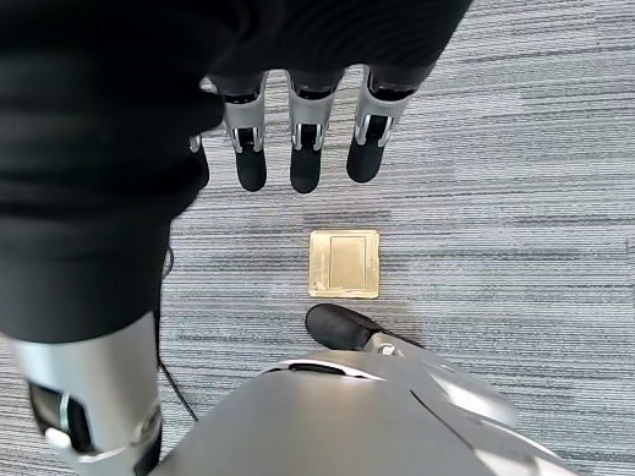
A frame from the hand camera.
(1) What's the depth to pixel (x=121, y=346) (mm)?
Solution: 70
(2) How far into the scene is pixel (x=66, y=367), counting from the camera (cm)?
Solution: 6.5
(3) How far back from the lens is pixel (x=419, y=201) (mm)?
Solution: 615
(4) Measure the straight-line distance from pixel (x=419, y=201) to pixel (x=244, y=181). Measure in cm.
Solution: 46.1
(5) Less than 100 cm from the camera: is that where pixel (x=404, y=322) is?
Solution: yes
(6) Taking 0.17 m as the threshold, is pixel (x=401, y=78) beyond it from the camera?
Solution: no
